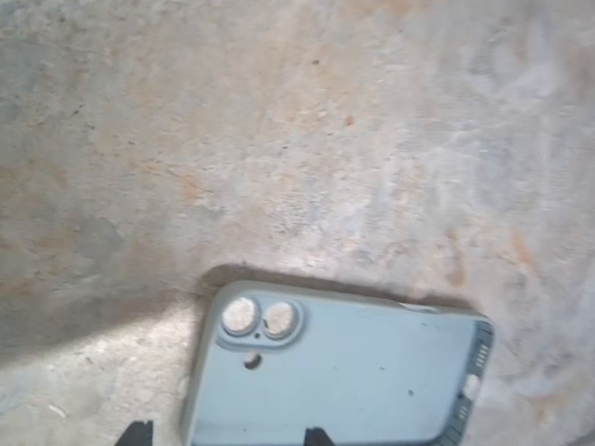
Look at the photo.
Question: Tell me how far it is between the surface at [289, 165] and the surface at [415, 328]. Measure in metres. Reply in plain English.
Answer: That's roughly 0.100 m.

Question: Measure the surface at [369, 346] to the surface at [286, 4], straight line. Measure in metres. Reply in plain English.
Answer: Roughly 0.137 m in a straight line.

Question: Can you tell how far the surface at [369, 346] is from the camera? Measure in metres. Reply in plain English.
Answer: 0.179 m or so.

Question: Depth check: which is nearer the camera, the surface at [286, 4] or the surface at [102, 88]? Reply in plain English.
Answer: Looks like the surface at [102, 88].

Question: Quick check: how far is the surface at [126, 378] from the surface at [102, 88]? Measure in metres. Reply in plain English.
Answer: Straight line: 0.096 m.

